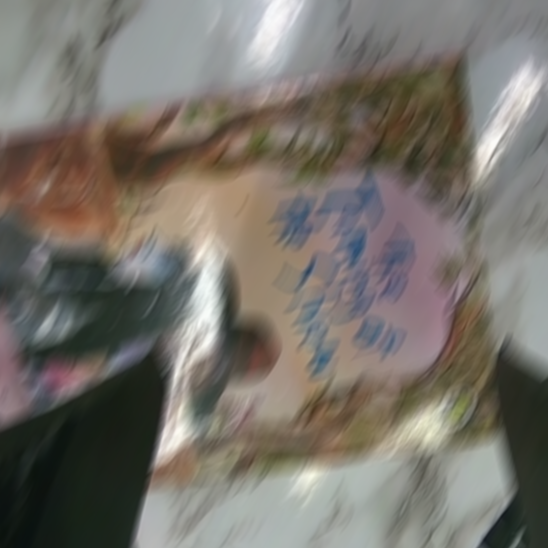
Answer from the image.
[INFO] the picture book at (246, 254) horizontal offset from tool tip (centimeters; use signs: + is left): 2.8
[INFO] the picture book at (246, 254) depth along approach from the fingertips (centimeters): 5.2
